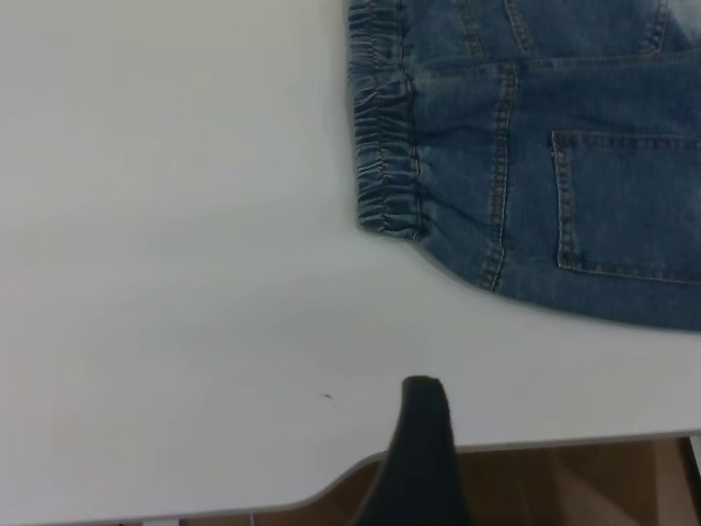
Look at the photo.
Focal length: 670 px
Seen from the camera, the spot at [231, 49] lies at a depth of 0.453 meters.
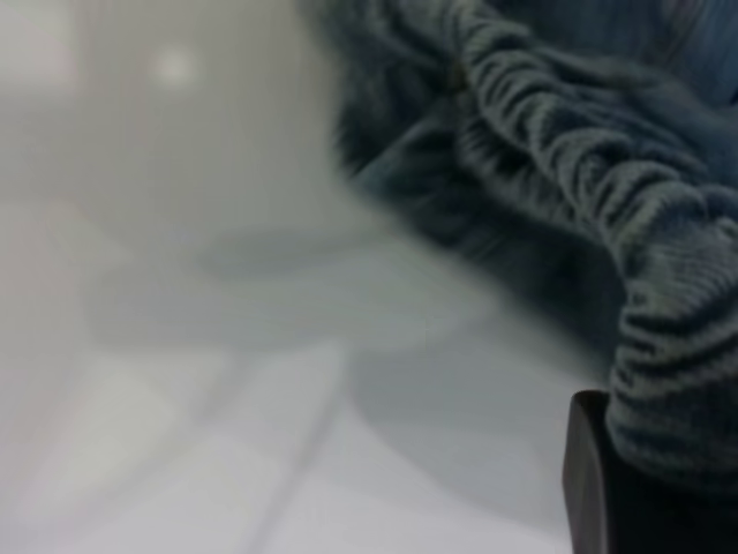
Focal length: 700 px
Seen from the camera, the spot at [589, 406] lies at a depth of 0.122 meters.
